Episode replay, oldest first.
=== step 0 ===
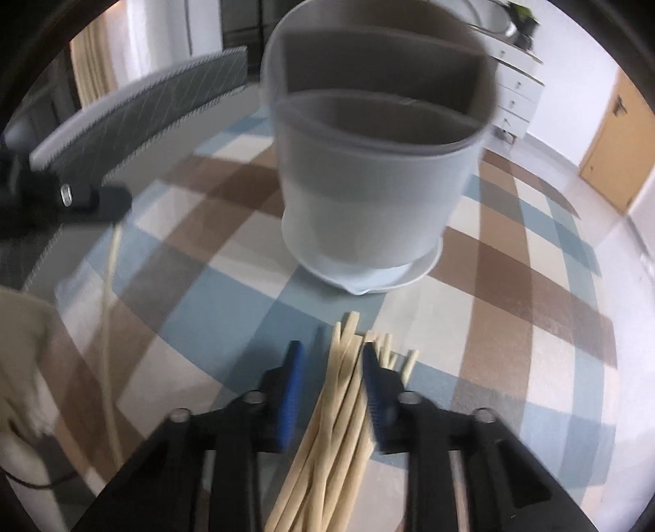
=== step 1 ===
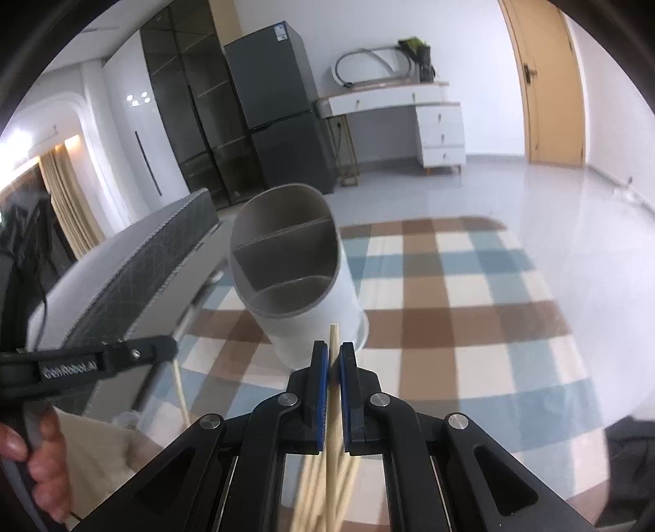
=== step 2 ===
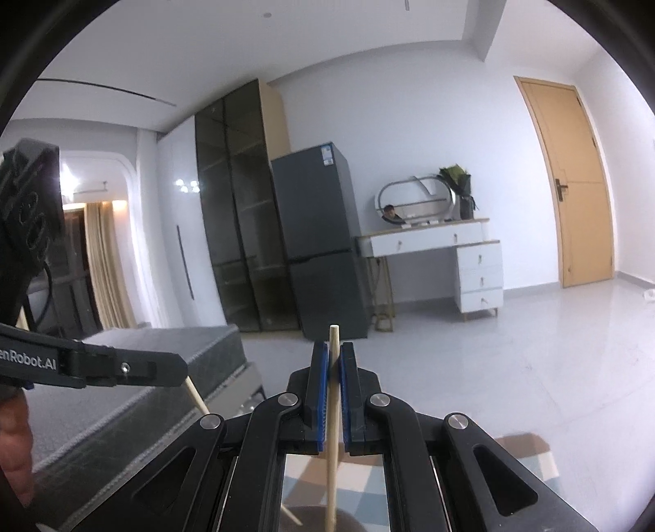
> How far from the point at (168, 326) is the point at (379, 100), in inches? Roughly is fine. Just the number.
121
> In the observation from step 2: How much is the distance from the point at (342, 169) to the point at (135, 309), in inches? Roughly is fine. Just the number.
125
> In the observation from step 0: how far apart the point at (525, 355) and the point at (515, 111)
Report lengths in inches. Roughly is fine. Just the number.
71
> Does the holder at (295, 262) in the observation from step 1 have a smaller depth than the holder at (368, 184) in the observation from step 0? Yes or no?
no
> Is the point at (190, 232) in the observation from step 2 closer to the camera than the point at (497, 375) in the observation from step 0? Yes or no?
no
